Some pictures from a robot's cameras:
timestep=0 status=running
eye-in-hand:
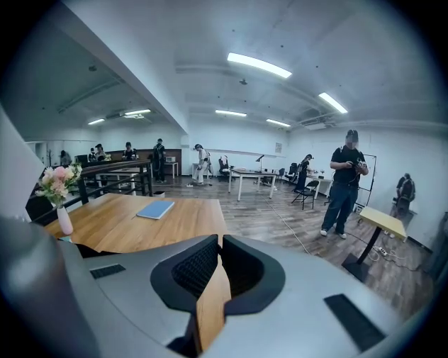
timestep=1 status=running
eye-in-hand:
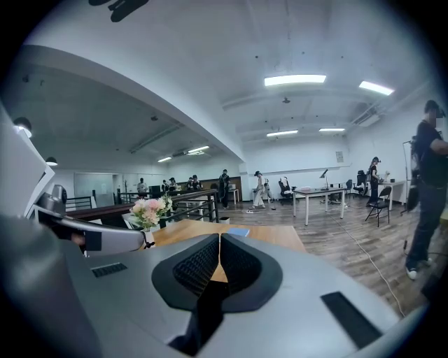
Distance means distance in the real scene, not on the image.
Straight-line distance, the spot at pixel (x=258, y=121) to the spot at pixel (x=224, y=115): 1.6 m.
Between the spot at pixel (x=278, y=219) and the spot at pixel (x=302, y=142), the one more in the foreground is the spot at pixel (x=278, y=219).
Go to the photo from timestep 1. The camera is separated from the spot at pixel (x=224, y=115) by 2.8 m.
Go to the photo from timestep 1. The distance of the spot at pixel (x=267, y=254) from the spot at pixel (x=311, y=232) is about 2.4 m.
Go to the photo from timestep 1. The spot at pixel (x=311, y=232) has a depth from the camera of 1.5 m.
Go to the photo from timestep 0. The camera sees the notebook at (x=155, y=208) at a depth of 0.5 m.
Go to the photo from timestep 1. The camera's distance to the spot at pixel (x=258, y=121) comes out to 3.5 m.
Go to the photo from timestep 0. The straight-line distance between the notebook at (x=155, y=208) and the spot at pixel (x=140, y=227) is 0.2 m.
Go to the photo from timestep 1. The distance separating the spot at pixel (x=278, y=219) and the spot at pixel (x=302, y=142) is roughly 3.8 m.
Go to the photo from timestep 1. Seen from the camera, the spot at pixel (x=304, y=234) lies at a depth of 1.5 m.
